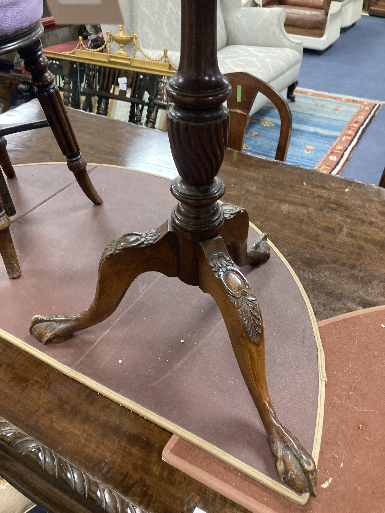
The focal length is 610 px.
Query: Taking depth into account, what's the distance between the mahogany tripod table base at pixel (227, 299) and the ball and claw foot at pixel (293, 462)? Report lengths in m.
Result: 0.175m
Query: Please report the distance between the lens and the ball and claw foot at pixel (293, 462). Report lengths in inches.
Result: 23.7in
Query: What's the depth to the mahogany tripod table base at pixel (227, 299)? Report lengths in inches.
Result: 24.8in
